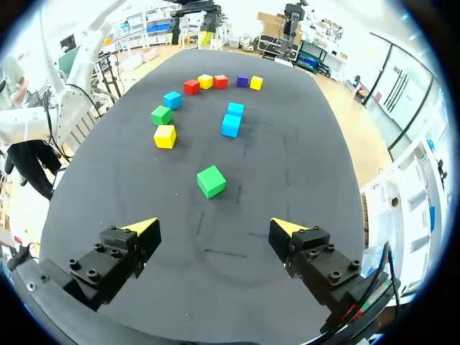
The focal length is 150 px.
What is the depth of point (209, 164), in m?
0.25
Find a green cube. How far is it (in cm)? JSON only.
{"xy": [162, 115], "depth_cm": 26.7}
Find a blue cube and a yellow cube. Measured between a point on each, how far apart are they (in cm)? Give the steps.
Blue cube: pixel (231, 125), depth ~ 26.5 cm
Yellow cube: pixel (165, 134), depth ~ 24.1 cm
Difference in the image plane ~ 11.3 cm
Depth difference = 26.5 - 24.1 = 2.4 cm
Distance = sqrt(difference in the image plane**2 + depth difference**2) = sqrt(11.3**2 + 2.4**2) = 11.6 cm
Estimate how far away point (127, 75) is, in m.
2.03
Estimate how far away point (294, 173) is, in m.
0.26
